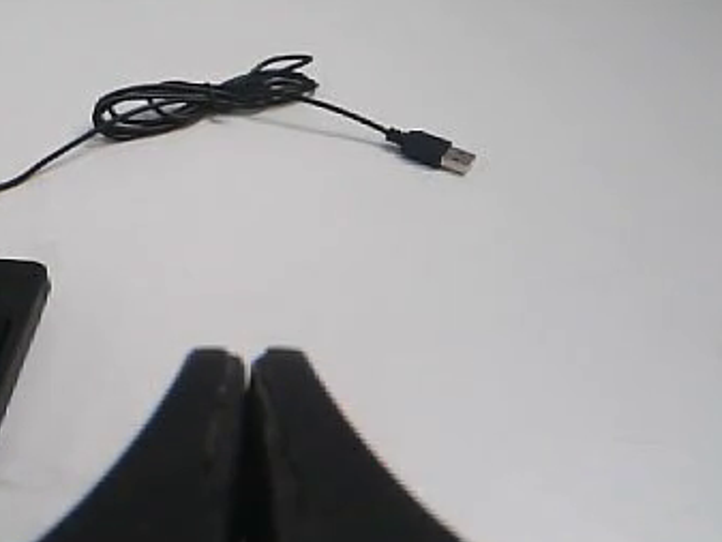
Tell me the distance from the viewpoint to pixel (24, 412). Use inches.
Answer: roughly 13.9 in
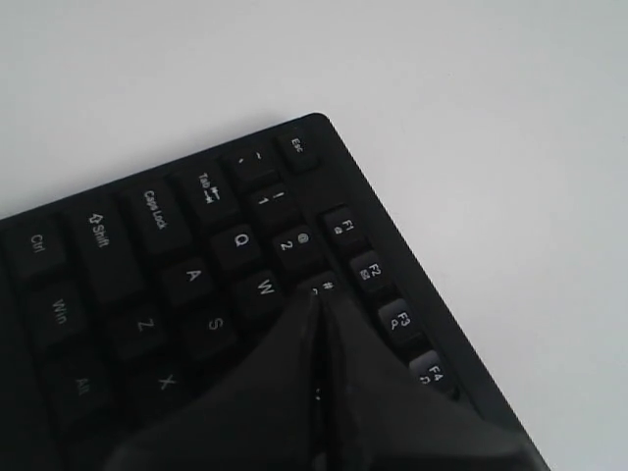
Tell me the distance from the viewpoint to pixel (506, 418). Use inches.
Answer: roughly 6.0 in
